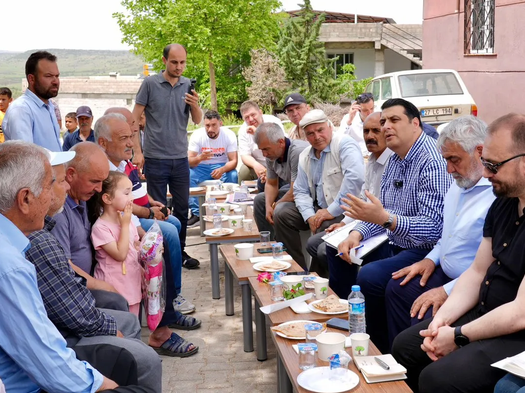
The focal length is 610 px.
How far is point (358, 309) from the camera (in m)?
2.87
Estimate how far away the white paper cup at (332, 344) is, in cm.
270.7
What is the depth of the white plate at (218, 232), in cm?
537.1
